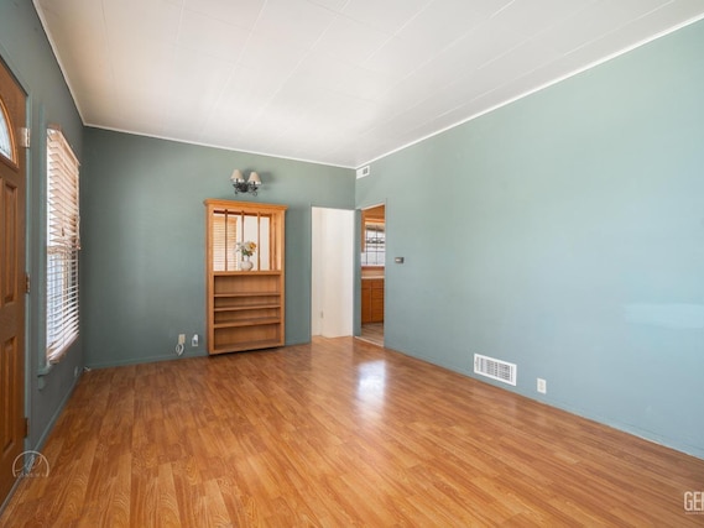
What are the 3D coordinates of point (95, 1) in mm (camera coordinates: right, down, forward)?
(-1505, -1539, 2022)

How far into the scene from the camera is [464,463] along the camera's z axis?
7.17ft

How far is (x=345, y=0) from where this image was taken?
207cm

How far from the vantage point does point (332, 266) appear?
585 cm

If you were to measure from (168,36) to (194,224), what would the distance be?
2.42 m

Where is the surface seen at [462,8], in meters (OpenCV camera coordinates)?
(0.65, -1.53, 2.15)

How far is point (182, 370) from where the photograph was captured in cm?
388

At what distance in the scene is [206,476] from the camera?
1.97m

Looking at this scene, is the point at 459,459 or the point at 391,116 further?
the point at 391,116

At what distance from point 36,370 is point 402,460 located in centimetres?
228

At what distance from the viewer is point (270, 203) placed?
4.92 meters

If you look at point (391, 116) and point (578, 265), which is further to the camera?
point (391, 116)

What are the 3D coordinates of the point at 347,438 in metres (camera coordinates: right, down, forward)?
(-0.04, 1.20, 2.45)

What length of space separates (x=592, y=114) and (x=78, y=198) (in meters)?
4.68

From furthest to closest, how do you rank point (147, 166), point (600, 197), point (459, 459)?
point (147, 166)
point (600, 197)
point (459, 459)

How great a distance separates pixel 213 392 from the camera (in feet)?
10.6

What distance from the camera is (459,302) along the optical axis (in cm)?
391

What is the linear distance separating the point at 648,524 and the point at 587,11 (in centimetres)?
278

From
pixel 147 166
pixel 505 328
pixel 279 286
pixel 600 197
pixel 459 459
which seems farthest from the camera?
pixel 279 286

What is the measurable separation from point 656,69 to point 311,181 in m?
3.84

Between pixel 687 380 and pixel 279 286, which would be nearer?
pixel 687 380

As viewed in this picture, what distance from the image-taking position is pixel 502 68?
2839mm

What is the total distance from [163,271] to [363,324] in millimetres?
3734
